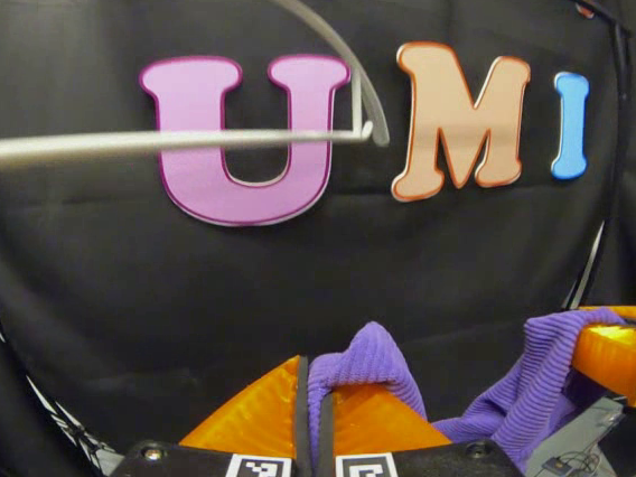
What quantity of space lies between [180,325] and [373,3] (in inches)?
26.02

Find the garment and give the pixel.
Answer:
[371,353]

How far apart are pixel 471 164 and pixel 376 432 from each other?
1.895 feet

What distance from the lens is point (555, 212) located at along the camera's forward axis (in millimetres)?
660

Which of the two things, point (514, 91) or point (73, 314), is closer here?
point (73, 314)

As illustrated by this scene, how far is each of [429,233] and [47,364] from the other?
725 mm

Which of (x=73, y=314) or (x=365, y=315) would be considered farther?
(x=365, y=315)

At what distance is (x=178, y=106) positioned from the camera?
0.440 m

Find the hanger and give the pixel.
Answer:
[78, 145]

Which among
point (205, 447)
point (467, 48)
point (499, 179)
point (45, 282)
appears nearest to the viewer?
point (205, 447)

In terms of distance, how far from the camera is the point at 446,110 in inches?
20.36

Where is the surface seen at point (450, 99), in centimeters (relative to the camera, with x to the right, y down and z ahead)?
(21.9, -25.1, 51.2)

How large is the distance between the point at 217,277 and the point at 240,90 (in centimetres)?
32.0

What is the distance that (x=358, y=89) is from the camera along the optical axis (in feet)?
0.833

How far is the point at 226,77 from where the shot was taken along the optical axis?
0.440 metres

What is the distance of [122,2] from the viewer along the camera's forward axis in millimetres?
357

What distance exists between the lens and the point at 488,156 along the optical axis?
1.872 feet

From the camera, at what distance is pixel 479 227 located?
62.0cm

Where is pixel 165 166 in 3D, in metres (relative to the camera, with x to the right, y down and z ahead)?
(-0.218, -0.111, 0.464)
